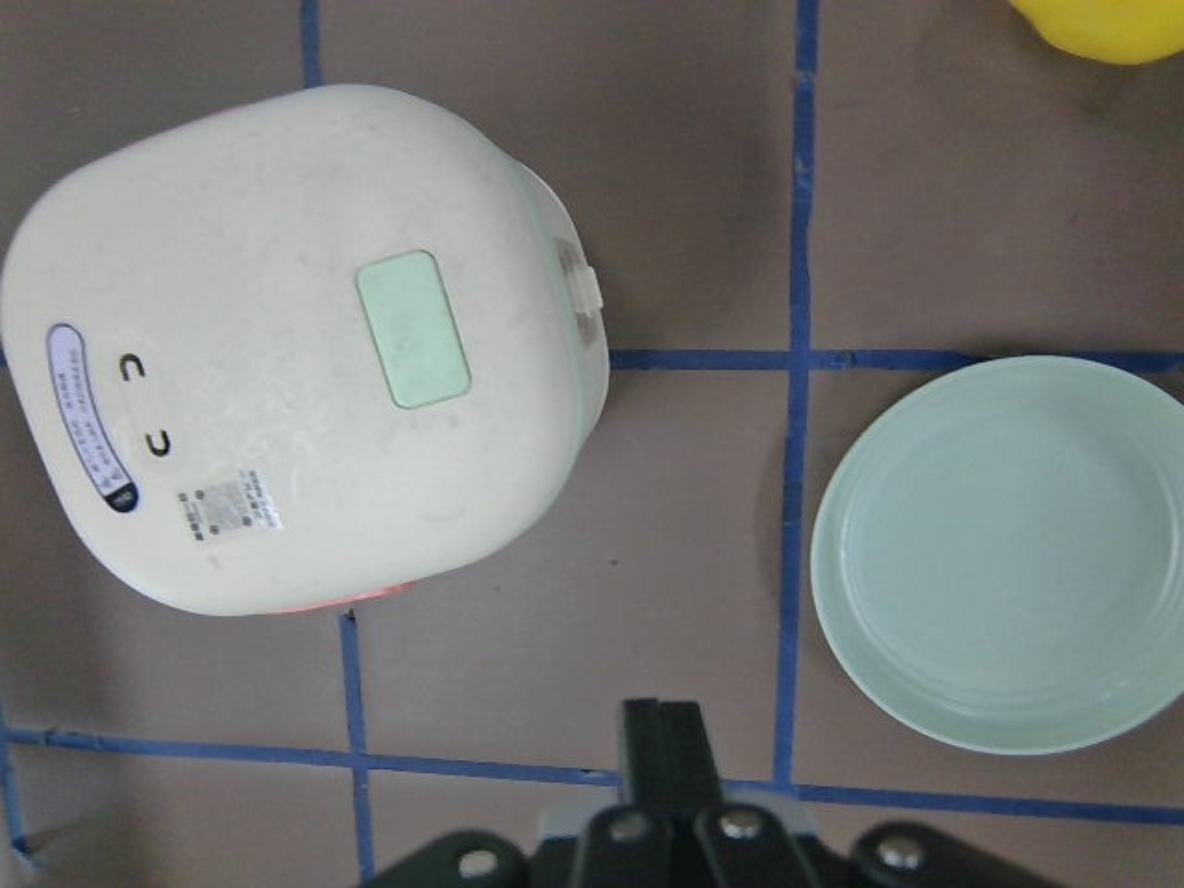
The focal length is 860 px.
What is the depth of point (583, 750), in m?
0.492
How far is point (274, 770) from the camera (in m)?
0.522
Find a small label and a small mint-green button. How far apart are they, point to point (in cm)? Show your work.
Small label: pixel (219, 509), depth ≈ 28.1 cm
Small mint-green button: pixel (404, 300), depth ≈ 26.0 cm
Gap in the image plane ≈ 9.3 cm
Depth gap = 28.1 − 26.0 = 2.1 cm
Straight-line distance = √(gap in the image plane² + depth gap²) = √(9.3² + 2.1²) = 9.5 cm
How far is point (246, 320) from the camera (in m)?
0.266
